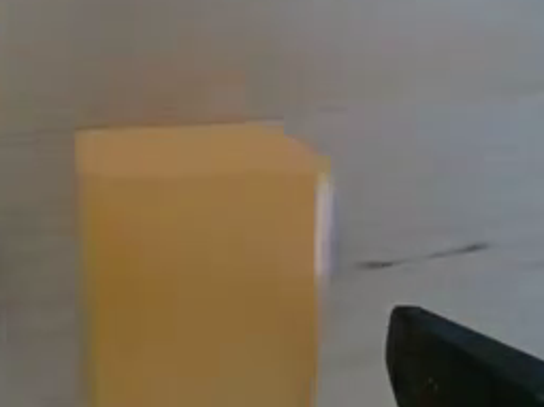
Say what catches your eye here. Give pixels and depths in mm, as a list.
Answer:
- orange block [199,344]: 90 mm

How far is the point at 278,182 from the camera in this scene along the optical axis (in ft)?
0.29

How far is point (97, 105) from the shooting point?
10.4 centimetres

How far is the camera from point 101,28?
0.10 metres

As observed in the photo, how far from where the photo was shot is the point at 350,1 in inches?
4.44

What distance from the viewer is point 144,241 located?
8.4cm

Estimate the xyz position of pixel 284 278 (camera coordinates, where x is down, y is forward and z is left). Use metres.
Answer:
(0.010, 0.091, -0.001)

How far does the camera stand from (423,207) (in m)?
0.13

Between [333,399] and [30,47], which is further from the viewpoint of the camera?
[333,399]

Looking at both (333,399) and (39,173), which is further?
(333,399)

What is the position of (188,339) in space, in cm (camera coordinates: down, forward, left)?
(1.8, 9.0, 1.1)

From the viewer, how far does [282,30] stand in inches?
4.35

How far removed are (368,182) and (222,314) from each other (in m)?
0.04

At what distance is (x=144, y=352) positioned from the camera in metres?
0.09

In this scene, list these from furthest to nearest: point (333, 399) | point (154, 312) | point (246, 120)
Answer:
point (333, 399) → point (246, 120) → point (154, 312)

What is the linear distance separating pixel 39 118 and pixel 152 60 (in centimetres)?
1.9

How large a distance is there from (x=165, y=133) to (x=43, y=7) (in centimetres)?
2.6
